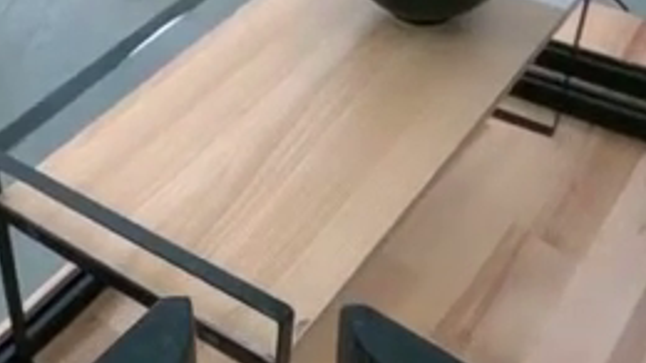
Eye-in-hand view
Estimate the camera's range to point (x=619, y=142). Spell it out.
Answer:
Ninety centimetres
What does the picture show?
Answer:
A gripper's view of a raised wooden shelf with a black metal frame and a dark rounded object on top.
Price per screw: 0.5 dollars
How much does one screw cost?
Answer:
One screw costs 0.5 dollars.
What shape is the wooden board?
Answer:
Flat and rectangular
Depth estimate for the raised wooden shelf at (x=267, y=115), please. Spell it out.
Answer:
Fifty centimetres
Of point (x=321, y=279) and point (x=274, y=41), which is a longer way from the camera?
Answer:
Point (x=274, y=41)
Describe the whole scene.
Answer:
A light wooden board with a black metal frame stands raised above a wooden surface. The bottom of a dark, rounded object rests on the board near the top of the view. Two dark gripper fingers show at the bottom edge, and a grey area is visible at the upper left.
